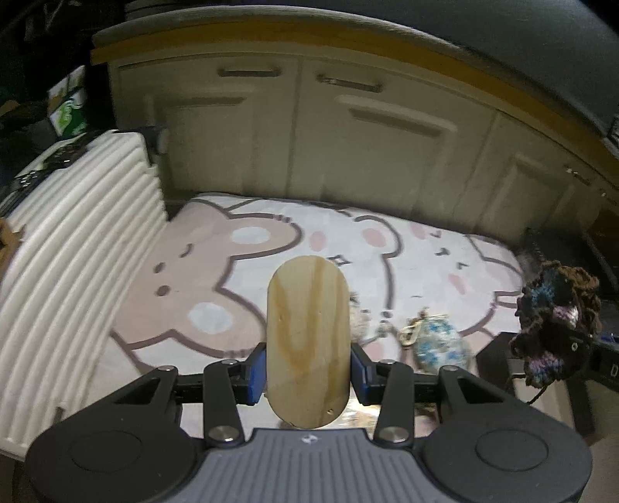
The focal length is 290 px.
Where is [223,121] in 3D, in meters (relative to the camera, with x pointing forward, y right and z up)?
(0.431, -0.146, 0.283)

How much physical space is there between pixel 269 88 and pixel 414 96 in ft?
0.76

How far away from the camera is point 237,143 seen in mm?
465

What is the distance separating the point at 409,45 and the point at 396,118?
0.435ft

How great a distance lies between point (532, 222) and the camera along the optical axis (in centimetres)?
48.9

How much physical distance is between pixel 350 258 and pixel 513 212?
0.38 m

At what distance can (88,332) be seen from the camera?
0.978 ft

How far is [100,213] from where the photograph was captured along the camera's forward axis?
293 millimetres

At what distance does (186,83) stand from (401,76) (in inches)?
13.76

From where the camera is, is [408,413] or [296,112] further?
[296,112]

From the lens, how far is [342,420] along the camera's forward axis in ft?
0.88

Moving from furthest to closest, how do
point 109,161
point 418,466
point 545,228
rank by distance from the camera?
point 545,228
point 109,161
point 418,466

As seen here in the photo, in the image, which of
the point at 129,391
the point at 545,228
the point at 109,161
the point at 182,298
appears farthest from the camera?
the point at 545,228

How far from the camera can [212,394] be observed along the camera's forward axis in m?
0.08

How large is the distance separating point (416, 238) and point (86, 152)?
1.851 feet

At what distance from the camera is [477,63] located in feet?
0.89

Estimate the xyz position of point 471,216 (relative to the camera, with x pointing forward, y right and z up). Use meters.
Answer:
(0.518, 0.335, 0.140)

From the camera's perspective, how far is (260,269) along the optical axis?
1.380 feet

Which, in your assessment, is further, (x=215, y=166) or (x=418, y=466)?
(x=215, y=166)

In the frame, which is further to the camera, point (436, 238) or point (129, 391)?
point (436, 238)

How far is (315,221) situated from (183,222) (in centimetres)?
23.8

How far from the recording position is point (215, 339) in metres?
0.34

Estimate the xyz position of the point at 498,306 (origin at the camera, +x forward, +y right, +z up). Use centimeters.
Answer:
(43.0, 33.4, -3.8)
